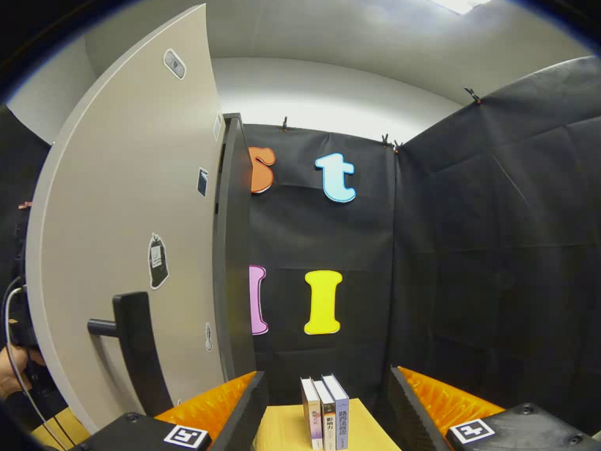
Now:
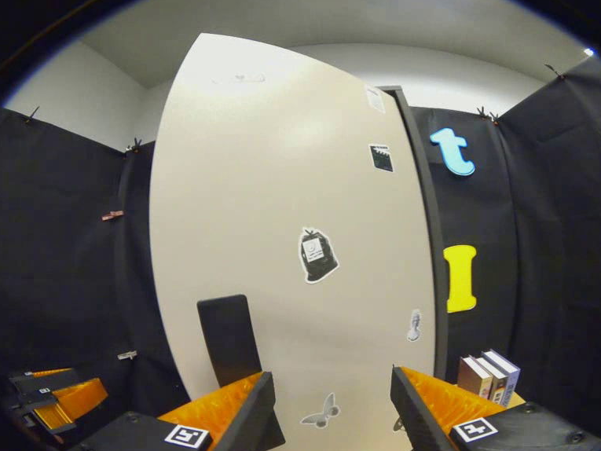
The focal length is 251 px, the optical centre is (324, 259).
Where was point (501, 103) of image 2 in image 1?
[410, 129]
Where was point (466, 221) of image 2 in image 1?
[336, 247]
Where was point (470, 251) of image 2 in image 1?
[336, 276]
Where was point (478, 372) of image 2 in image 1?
[308, 394]
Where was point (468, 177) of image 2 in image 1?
[346, 204]
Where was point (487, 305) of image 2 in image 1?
[351, 330]
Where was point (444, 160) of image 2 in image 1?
[323, 186]
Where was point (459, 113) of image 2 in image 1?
[359, 139]
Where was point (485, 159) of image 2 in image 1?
[371, 186]
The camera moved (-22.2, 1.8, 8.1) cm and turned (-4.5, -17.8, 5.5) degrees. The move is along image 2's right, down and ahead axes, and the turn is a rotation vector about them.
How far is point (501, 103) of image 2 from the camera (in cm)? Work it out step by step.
In image 1: (410, 129)
Lens distortion: too large to triangulate
Estimated depth: about 86.7 cm
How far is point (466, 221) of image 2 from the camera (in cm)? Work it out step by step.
In image 1: (336, 247)
Lens distortion: too large to triangulate
Estimated depth: about 87.6 cm
